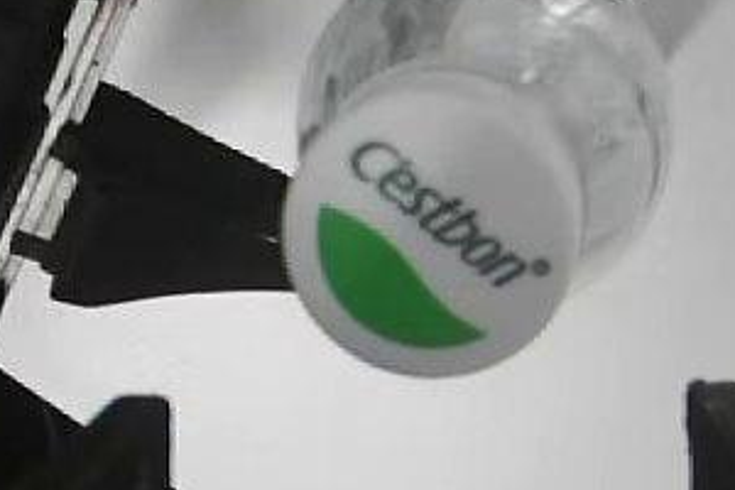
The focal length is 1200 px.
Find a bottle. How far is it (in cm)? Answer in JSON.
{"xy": [488, 94], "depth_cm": 12.8}
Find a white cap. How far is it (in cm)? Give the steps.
Location: (432, 211)
Edges: (321, 326), (549, 129)
Apparent size = √((549 − 321)² + (326 − 129)²) = 301 px
Physical size ≈ 3.4 cm
Depth = focal length × physical size ÷ apparent size = 1200 × 3.4 ÷ 301 = 13.6 cm
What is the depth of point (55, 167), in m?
0.188
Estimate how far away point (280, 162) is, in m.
0.298
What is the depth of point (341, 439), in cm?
31.6
